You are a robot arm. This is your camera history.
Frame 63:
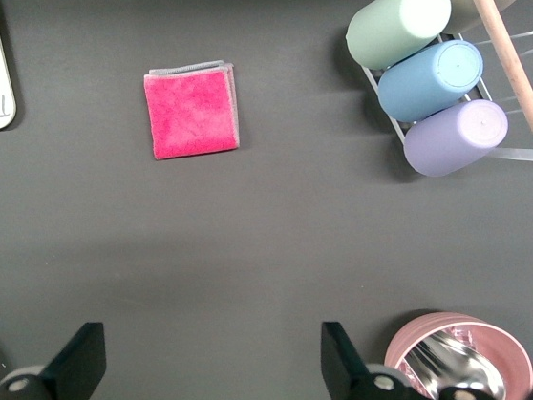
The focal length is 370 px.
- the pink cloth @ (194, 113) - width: 122 mm
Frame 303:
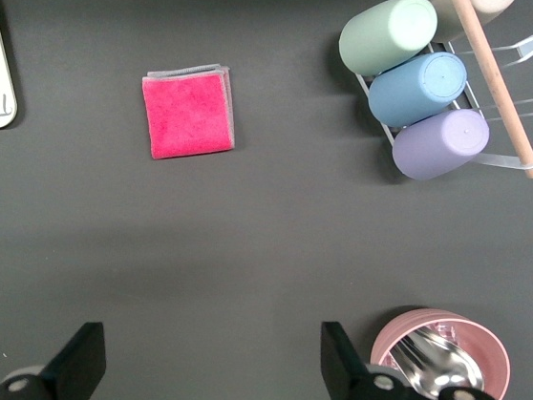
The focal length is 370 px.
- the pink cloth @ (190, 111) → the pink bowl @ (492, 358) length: 572 mm
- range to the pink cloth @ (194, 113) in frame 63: 512 mm
